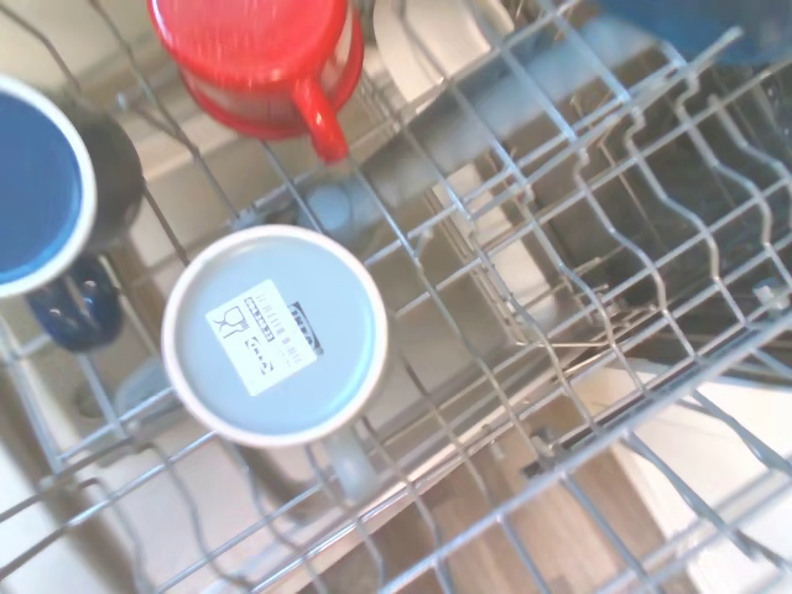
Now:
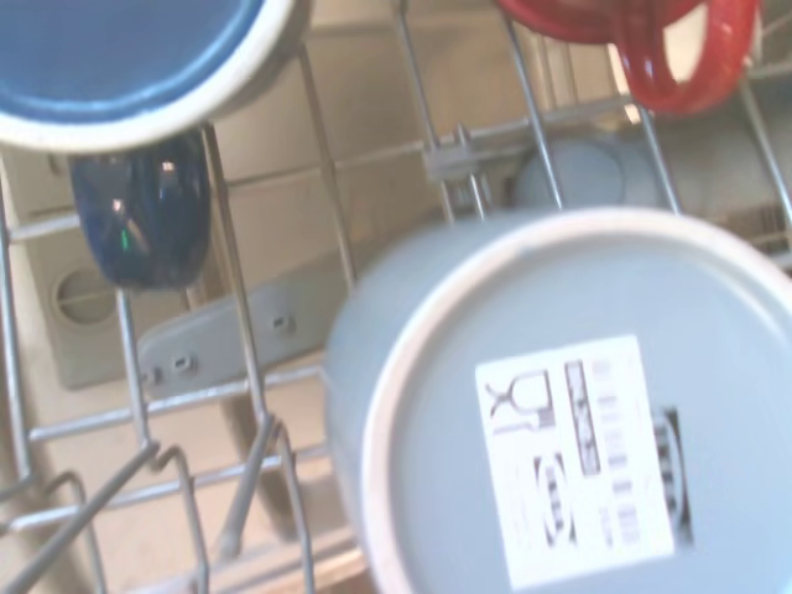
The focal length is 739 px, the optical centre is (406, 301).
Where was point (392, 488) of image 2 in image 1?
[187, 373]
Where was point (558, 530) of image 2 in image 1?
[265, 367]
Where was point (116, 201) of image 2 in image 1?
[54, 309]
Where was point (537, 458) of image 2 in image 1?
[246, 341]
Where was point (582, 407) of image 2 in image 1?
[258, 315]
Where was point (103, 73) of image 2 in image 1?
[25, 252]
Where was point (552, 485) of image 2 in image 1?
[256, 350]
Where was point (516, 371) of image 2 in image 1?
[224, 310]
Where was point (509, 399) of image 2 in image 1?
[225, 322]
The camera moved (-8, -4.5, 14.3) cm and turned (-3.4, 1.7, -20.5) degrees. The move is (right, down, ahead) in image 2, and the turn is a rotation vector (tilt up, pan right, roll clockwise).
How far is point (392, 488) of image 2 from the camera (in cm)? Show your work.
Match in image 1: (187, 373)
Lens distortion: small
Corrected for the turn = (187, 373) rotated by (3.4, -1.7, 20.5) degrees = (160, 245)
Disparity in y = 245 - 488 = -243 px
Pixels from centre = 245 - 301 = -56 px
Depth = (focal length * move down - pixels from centre * move ahead) / disparity = (739 * (-4.5) - (-56) * 14.3) / (-243) = (-3325.5 - (-800.8)) / (-243) = -2524.7 / (-243) = 10.4 cm
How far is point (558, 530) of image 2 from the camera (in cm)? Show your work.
Match in image 1: (265, 367)
Lens distortion: small
Corrected for the turn = (265, 367) rotated by (3.4, -1.7, 20.5) degrees = (236, 267)
Disparity in x = 236 - 558 = -322 px
Pixels from centre = 236 - 406 = -170 px
Depth = (focal length * move right - pixels from centre * move ahead) / disparity = (739 * (-8) - (-170) * 14.3) / (-322) = (-5912 - (-2431)) / (-322) = -3481 / (-322) = 10.8 cm
